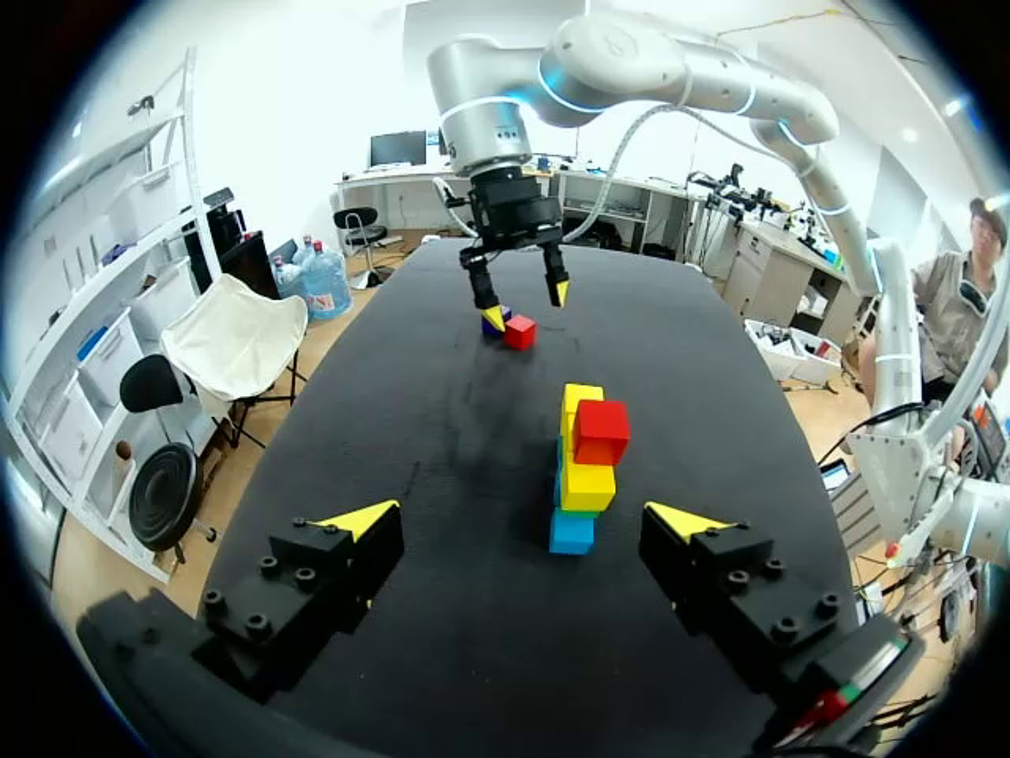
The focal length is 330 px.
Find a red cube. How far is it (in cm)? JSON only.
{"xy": [602, 433], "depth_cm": 19.4}
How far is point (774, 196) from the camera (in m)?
1.501
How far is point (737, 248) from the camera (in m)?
1.729
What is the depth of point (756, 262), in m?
1.537
